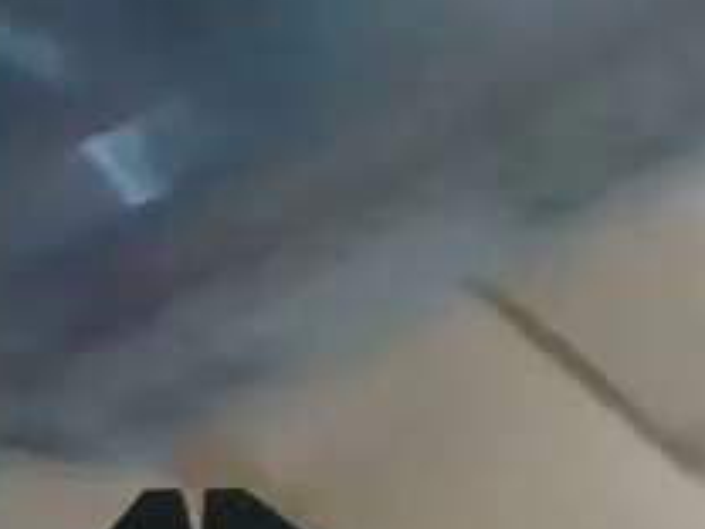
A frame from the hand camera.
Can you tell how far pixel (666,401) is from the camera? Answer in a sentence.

Pixel (666,401) is at a depth of 14.4 cm.

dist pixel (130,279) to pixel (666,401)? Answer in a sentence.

Going straight from pixel (130,279) to pixel (666,401) covers 7.0 cm.

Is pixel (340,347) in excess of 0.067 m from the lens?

Yes.

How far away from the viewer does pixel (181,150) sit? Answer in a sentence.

The range from the camera to pixel (181,150) is 15.3 cm.

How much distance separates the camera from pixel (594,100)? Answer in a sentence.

The depth of pixel (594,100) is 15.0 cm.

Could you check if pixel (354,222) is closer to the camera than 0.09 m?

No.

